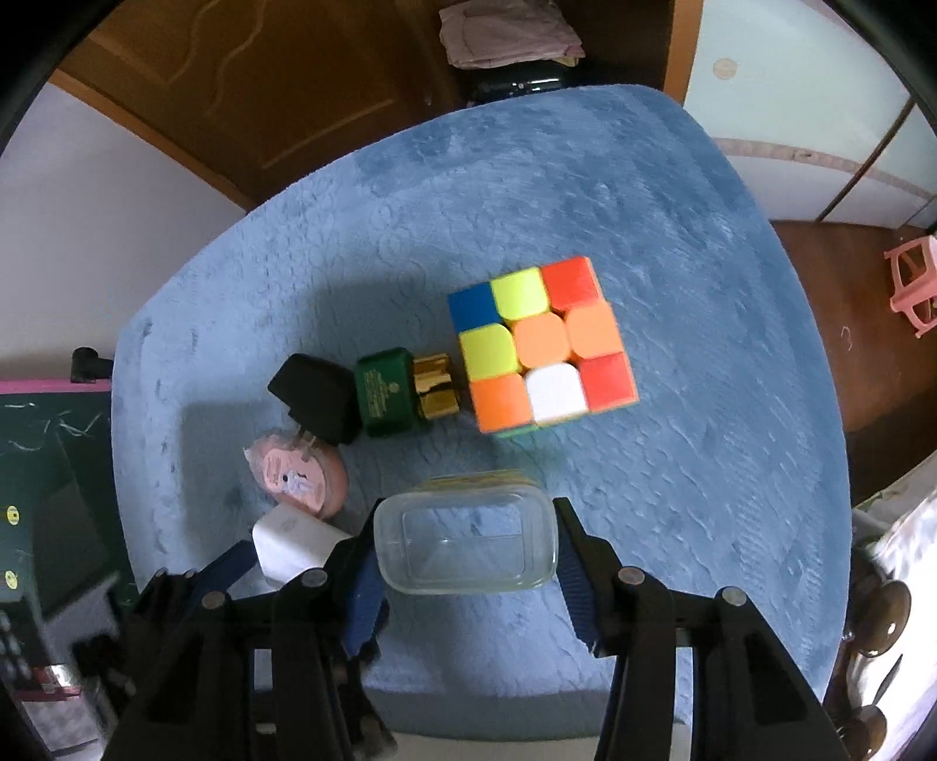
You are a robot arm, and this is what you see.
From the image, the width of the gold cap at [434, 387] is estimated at 1.6 cm.
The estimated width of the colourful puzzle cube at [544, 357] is 5.3 cm.
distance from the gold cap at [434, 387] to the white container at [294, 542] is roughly 9.8 cm
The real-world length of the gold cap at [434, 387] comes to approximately 2.7 cm.
